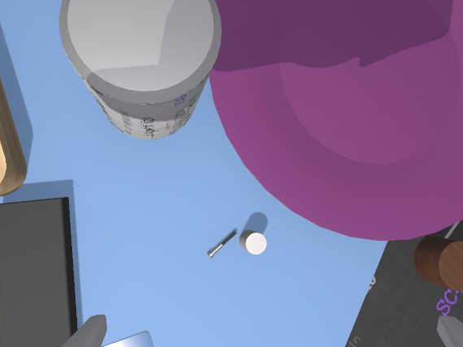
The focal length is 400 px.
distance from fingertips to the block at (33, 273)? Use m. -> About 0.188 metres.
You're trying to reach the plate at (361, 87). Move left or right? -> Right.
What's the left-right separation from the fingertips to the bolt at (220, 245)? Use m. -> 0.019 metres to the left.
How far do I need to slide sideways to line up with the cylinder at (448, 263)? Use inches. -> 5.5 inches to the right.
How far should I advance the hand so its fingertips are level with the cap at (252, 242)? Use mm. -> About 148 millimetres.
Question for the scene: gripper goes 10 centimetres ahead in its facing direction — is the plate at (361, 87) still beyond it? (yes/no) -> Yes.
